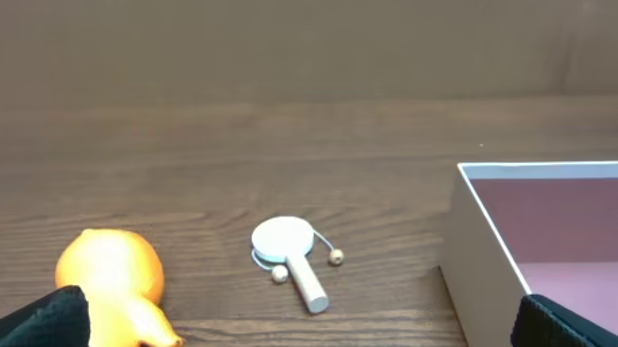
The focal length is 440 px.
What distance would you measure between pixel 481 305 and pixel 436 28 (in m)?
0.407

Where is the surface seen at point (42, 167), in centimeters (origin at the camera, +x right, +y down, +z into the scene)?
(-29.2, -0.7, 47.4)

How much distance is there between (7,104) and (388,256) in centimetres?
57.9

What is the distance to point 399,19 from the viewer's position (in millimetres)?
556

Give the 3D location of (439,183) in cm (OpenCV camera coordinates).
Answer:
(12.9, 1.0, 43.4)

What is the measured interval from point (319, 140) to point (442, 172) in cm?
14.5

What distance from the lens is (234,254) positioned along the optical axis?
1.164 ft

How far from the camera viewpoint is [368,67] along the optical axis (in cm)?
59.2

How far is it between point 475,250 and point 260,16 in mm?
407

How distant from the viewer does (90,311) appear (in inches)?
9.16

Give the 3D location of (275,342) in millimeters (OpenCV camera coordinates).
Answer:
(-22, 108, 285)

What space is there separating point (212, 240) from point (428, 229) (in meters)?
0.184

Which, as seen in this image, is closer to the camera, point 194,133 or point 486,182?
point 486,182

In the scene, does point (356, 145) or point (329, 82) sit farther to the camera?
point (329, 82)

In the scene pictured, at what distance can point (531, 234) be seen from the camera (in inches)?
12.60

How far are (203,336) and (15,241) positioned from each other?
20.6 centimetres

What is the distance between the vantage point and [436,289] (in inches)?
12.62

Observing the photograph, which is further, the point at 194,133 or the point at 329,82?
the point at 329,82

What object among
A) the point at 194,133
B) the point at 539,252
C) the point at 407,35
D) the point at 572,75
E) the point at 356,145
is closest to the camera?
the point at 539,252

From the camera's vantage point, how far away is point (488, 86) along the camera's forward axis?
611 millimetres

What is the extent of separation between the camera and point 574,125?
0.538 m

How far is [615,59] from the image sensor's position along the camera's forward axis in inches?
23.42

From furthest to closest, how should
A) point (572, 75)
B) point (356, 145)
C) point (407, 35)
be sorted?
point (572, 75)
point (407, 35)
point (356, 145)
